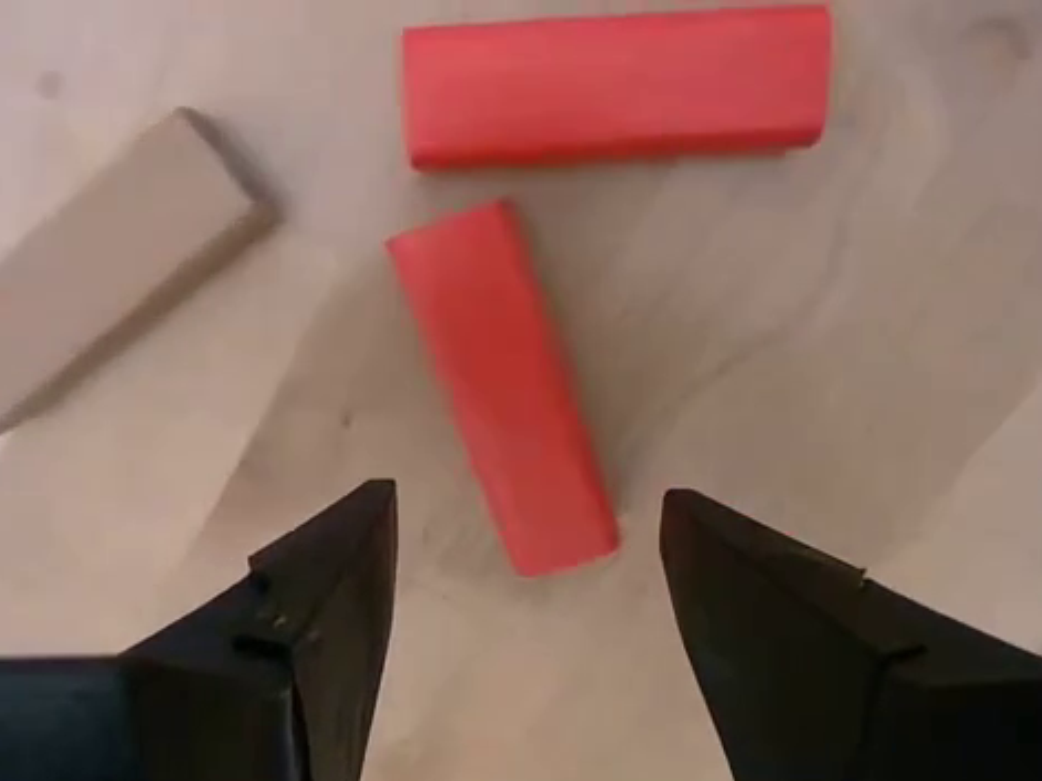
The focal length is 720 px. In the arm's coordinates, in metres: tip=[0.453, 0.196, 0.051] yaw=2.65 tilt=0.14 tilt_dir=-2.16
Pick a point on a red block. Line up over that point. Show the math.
Red block: at (505, 388)
Where the gripper would land: (525, 463)
Gap right in the picture ≈ -0.005 m
Gap up in the picture ≈ 0.016 m
Picture right, in the arm's axes = (cos(yaw), sin(yaw)) = (cos(2.65), sin(2.65)) = (-0.882, 0.472)
Picture up, in the arm's axes = (-sin(yaw), cos(yaw)) = (-0.472, -0.882)
Move = gap right * picture right + gap up * picture up = -0.005 * (-0.882, 0.472) + 0.016 * (-0.472, -0.882) = (-0.003, -0.016) m
New position = tip + move = (0.453, 0.196) + (-0.003, -0.016) = (0.450, 0.180) m
Distance to move = sqrt((-0.003)^2 + (-0.016)^2) = 0.016 m
Lined up before moving (within 0.02 m)? 0.016 < 0.02, so yes
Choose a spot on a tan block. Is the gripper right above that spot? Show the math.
Tan block: at (85, 264)
Where the gripper would land: (525, 463)
Gap right in the picture ≈ -0.085 m
Gap up in the picture ≈ 0.040 m
Picture right, in the arm's axes = (cos(yaw), sin(yaw)) = (cos(2.65), sin(2.65)) = (-0.882, 0.472)
Picture up, in the arm's axes = (-sin(yaw), cos(yaw)) = (-0.472, -0.882)
Move = gap right * picture right + gap up * picture up = -0.085 * (-0.882, 0.472) + 0.040 * (-0.472, -0.882) = (0.056, -0.075) m
New position = tip + move = (0.453, 0.196) + (0.056, -0.075) = (0.509, 0.121) m
Distance to move = sqrt(0.056^2 + (-0.075)^2) = 0.094 m
Lined up (within 0.02 m)? 0.094 >= 0.02, so no
